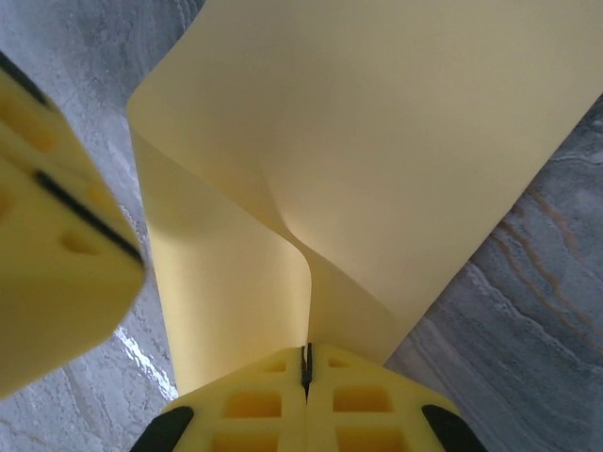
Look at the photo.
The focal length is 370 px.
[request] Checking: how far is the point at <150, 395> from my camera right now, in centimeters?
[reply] Depth: 12.0 centimeters.
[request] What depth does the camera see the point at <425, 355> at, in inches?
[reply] About 3.4 inches.
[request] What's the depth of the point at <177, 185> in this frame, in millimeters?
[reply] Depth: 108 millimeters.
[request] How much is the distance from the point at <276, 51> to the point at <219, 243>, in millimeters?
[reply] Somewhere around 53 millimeters.
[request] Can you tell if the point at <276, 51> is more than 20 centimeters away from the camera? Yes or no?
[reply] no
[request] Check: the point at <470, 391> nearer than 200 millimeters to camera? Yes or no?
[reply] yes
